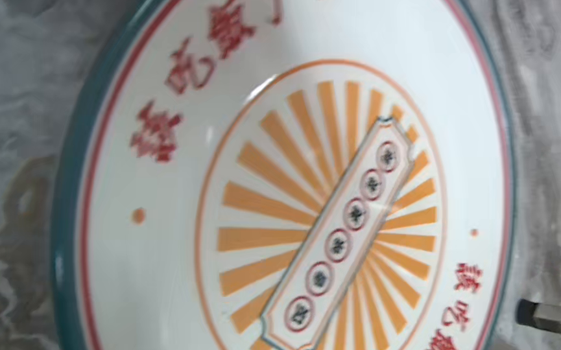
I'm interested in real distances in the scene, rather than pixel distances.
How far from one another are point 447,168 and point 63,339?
6.17 inches

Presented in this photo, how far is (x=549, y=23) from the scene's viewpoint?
0.27 m

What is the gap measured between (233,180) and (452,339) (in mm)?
126

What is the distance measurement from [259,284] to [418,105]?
0.10 m

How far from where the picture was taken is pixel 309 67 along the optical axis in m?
0.16

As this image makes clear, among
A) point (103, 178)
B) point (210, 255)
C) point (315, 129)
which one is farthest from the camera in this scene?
point (315, 129)

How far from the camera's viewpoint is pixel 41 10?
128 mm

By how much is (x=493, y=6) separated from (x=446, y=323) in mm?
168

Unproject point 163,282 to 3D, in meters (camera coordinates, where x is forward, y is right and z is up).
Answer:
(0.130, -0.031, -0.029)

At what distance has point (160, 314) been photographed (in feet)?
0.43

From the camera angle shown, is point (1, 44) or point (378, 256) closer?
point (1, 44)

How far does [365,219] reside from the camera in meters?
0.17

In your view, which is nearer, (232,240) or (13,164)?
(13,164)

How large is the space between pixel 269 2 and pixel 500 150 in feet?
0.44

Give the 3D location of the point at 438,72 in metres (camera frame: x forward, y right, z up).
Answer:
(0.184, 0.069, 0.042)

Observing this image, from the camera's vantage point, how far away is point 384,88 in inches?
6.87

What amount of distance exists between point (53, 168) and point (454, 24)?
15.3cm

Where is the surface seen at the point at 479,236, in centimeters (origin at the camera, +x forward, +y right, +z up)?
(20.1, 9.9, -2.9)

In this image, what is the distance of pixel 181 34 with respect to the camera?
123mm

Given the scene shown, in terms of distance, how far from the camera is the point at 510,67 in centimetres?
24.6

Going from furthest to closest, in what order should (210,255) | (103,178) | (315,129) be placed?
(315,129) > (210,255) > (103,178)

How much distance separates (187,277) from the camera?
13.6 centimetres
